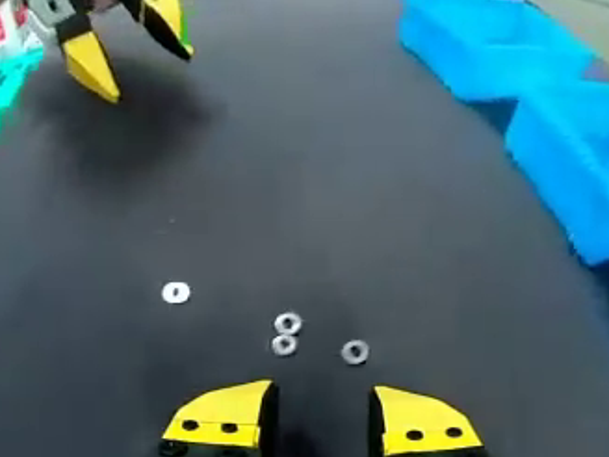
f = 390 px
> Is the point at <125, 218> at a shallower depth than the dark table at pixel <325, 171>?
Yes
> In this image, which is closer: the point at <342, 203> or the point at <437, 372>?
The point at <437, 372>
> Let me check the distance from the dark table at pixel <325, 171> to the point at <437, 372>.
Roughly 12.0 centimeters
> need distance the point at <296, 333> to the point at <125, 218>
Roughly 10.3 centimeters
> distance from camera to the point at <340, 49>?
Roughly 30.7 centimeters
